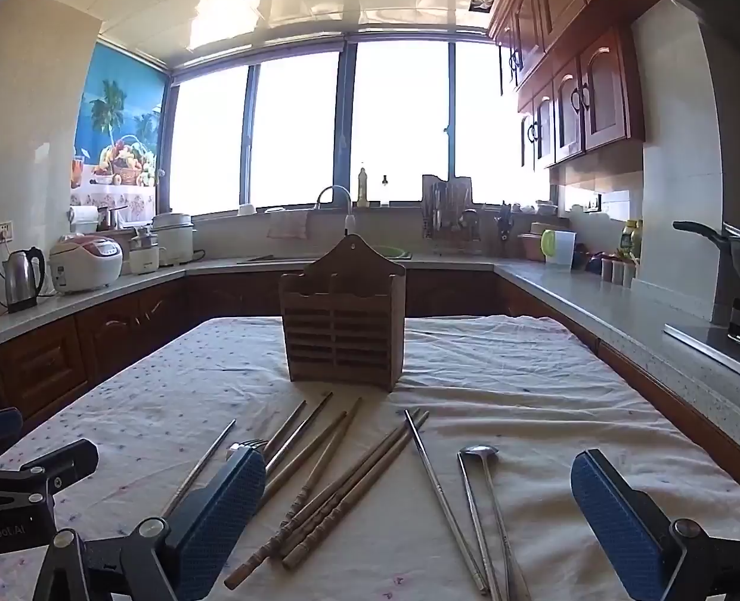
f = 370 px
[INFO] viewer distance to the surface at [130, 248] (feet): 5.2
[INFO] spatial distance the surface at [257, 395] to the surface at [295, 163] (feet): 7.0
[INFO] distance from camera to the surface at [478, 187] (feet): 7.0
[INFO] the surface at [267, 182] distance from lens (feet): 7.6
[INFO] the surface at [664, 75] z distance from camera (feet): 2.0
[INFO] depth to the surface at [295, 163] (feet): 7.5
